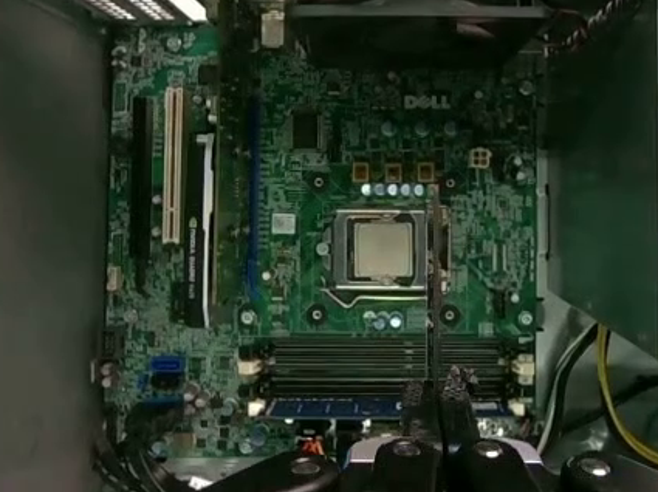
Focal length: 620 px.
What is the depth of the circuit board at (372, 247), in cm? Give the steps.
Physical size ~ 24.2 cm
Edge pixels: (109, 238), (535, 254)
Apparent size = sqrt((535 - 109)**2 + (254 - 238)**2) = 426 px
Distance = focal length * physical size / apparent size = 620 * 24.2 / 426 = 35.2 cm
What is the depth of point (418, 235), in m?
0.346
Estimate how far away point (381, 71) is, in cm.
35.4
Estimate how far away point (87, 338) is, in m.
0.327
